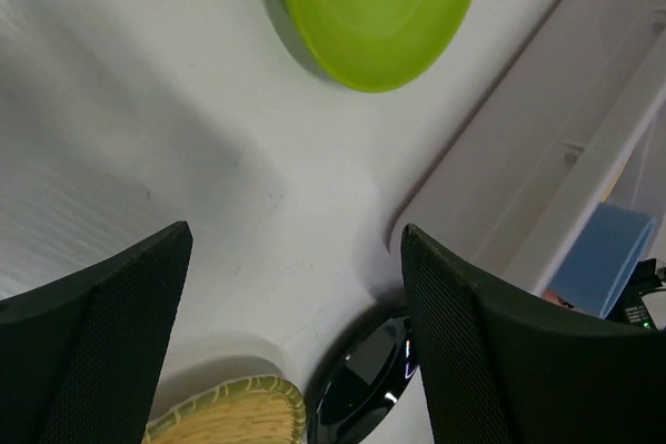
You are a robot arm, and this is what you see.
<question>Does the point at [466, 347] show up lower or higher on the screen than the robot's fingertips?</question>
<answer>In the image, the point at [466, 347] appears lower than the robot's fingertips.</answer>
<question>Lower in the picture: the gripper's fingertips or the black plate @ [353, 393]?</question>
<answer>The black plate @ [353, 393] is lower in the picture.</answer>
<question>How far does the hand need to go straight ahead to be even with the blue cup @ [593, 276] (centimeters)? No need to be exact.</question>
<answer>6 cm more.</answer>
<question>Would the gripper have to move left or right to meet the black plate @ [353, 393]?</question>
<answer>Right, as far as I can tell.</answer>
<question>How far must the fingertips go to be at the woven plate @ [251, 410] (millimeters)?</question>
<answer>The gap is 173 mm.</answer>
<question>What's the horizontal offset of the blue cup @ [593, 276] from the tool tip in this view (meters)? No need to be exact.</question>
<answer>0.20 m to the right, approximately.</answer>
